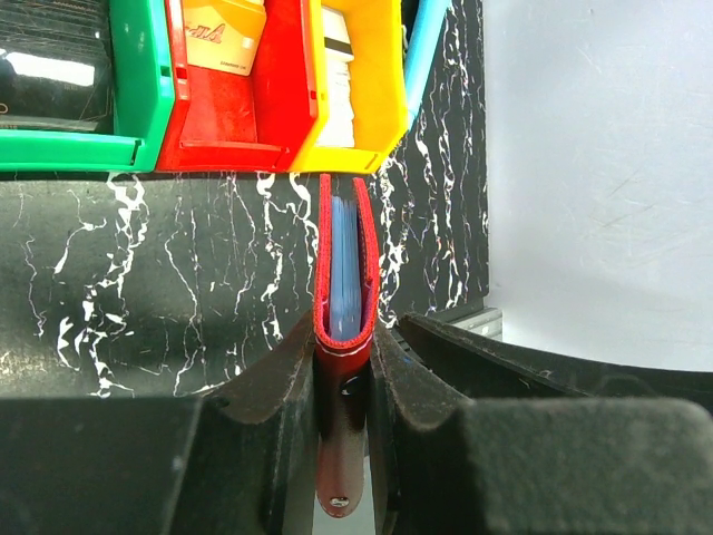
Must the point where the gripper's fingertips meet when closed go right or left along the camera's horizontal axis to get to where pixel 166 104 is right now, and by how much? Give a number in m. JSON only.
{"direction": "left", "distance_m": 0.114}

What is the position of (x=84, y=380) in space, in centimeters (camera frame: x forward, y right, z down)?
(31.8, -19.5, 8.1)

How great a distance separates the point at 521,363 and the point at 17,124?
1.067ft

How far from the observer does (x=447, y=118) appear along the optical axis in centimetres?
63.3

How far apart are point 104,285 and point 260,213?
151 mm

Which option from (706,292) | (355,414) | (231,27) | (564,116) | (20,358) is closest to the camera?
(355,414)

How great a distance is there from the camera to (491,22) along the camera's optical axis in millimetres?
700

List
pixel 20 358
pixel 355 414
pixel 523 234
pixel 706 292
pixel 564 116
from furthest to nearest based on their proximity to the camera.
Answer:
pixel 523 234
pixel 564 116
pixel 706 292
pixel 20 358
pixel 355 414

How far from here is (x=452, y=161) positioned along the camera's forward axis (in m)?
0.65

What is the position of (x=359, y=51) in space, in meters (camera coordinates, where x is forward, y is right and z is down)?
(0.456, 0.011, -0.230)

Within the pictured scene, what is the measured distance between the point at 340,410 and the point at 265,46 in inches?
14.17

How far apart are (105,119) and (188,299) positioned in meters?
0.15

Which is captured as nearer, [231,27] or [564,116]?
[231,27]

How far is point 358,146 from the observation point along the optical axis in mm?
481

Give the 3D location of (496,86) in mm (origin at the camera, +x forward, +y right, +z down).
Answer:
(710, 242, -303)

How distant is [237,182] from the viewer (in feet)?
1.31

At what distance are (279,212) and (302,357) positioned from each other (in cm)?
34.7

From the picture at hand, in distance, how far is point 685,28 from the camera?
54.3 cm

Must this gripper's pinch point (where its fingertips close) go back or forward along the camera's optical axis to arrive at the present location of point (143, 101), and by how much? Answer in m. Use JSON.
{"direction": "forward", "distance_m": 0.137}

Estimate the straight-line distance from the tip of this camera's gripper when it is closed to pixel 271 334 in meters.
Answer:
0.30

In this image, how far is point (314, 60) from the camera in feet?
1.16

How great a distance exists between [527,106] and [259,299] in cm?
53.7

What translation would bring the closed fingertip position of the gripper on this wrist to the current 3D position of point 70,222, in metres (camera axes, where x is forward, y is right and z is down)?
(0.158, -0.196, -0.053)

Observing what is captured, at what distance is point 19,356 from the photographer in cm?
29.0

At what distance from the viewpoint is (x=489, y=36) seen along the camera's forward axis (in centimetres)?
70.2

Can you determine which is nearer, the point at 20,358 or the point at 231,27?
the point at 20,358

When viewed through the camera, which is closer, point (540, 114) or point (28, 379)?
point (28, 379)
